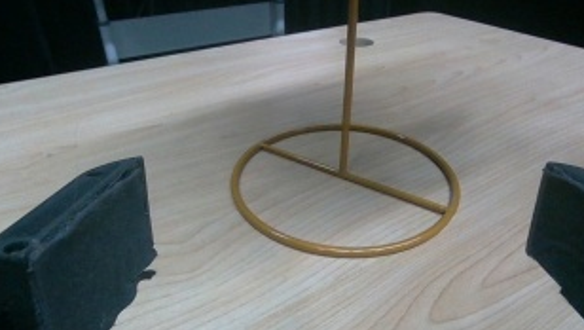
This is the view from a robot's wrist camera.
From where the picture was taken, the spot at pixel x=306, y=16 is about 2.535 meters away.
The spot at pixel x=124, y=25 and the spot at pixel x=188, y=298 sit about 1.682 meters from each other.
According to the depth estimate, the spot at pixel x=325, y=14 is 2.595 meters from the camera.
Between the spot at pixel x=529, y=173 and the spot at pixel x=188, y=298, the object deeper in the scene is the spot at pixel x=529, y=173.
